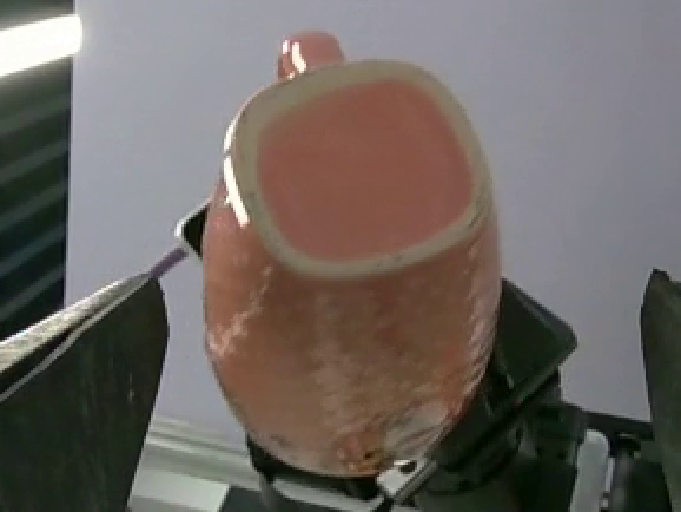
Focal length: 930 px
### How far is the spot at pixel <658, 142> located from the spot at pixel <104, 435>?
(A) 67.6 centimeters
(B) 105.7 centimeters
A

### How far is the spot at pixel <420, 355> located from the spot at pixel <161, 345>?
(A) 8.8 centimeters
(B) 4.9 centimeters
B

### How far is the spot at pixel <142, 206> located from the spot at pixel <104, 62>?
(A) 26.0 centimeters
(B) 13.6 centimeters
B

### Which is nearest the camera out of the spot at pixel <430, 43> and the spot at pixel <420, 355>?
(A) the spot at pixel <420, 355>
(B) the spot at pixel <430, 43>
A

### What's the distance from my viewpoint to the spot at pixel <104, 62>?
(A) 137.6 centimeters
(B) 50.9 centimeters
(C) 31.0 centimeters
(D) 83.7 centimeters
D

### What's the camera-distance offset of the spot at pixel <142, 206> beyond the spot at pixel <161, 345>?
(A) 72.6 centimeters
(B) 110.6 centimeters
A

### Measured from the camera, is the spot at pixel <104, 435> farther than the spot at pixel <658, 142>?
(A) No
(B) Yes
A

